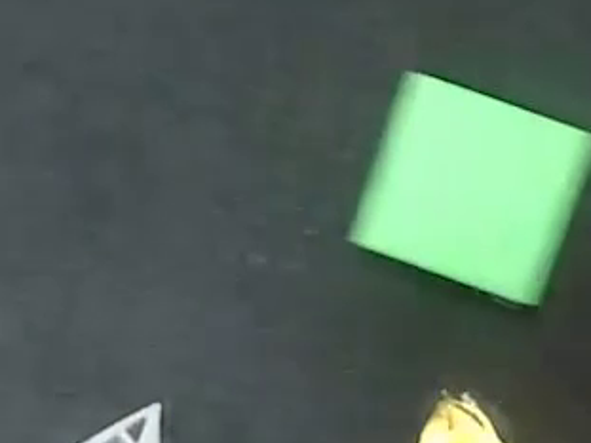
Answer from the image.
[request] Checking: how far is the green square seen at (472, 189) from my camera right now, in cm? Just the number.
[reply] 16.8
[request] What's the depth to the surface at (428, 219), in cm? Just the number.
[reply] 16.8
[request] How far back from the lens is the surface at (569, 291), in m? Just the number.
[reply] 0.176
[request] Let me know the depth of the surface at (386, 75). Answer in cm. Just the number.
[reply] 17.8
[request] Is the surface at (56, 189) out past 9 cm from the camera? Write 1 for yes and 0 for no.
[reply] 1
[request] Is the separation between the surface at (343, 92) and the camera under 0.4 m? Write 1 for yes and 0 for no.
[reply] 1
